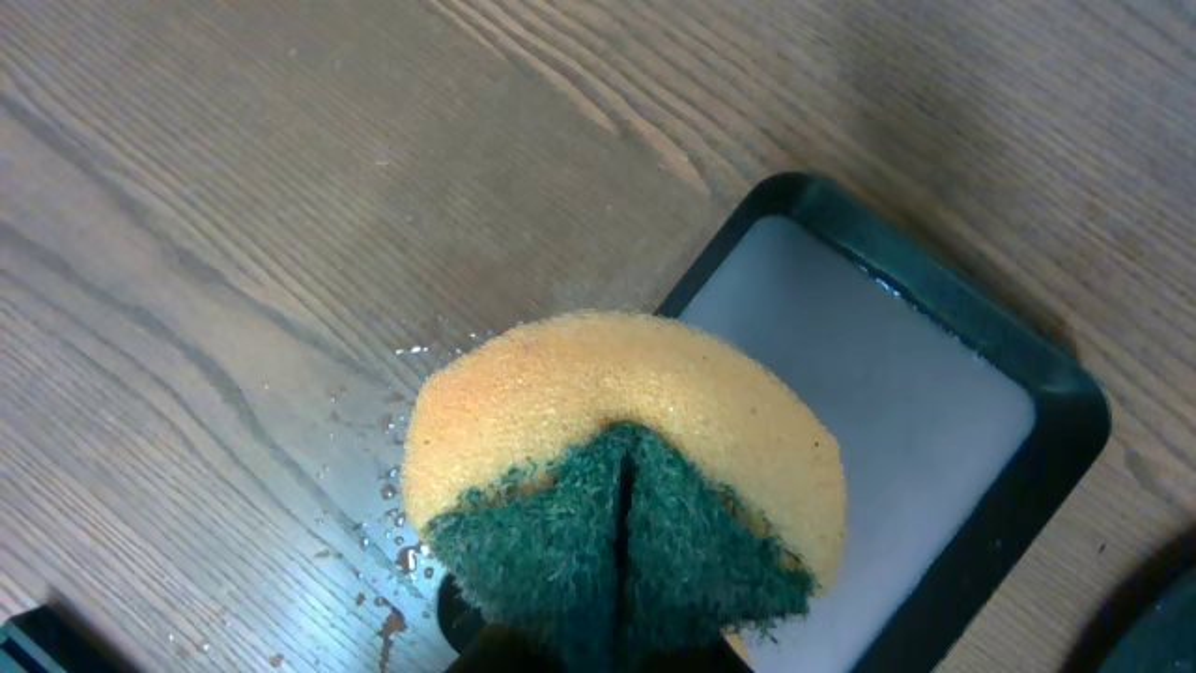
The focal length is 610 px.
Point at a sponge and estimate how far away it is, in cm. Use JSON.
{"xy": [625, 494], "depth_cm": 7.2}
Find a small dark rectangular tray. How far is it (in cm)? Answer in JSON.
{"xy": [1056, 455], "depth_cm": 27.3}
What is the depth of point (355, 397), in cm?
32.5
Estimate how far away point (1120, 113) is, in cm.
31.0
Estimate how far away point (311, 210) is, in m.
0.34
